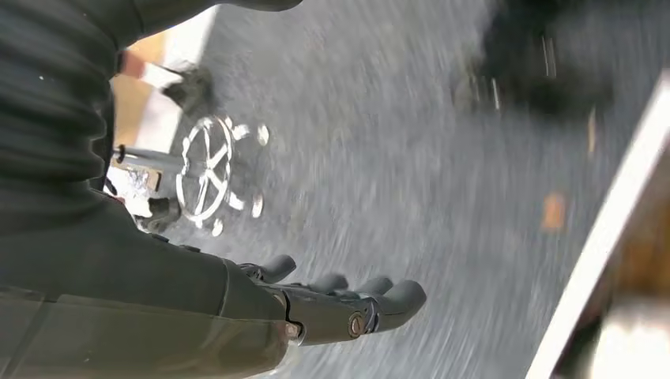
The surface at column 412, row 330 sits five hundred fifty-two millimetres from the camera.
